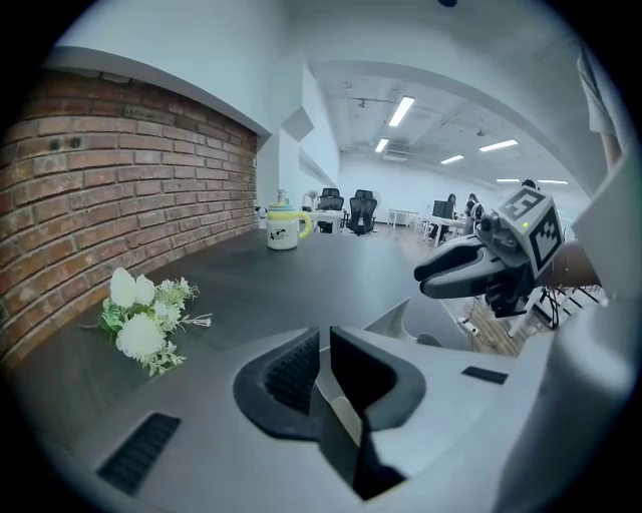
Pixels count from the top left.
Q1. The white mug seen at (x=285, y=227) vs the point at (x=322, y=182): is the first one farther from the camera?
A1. no

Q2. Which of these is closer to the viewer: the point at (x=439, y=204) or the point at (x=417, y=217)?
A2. The point at (x=439, y=204) is nearer the lens.

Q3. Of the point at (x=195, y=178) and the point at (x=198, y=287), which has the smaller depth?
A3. The point at (x=198, y=287) is nearer.

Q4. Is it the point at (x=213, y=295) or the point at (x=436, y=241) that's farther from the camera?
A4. Probably the point at (x=436, y=241).

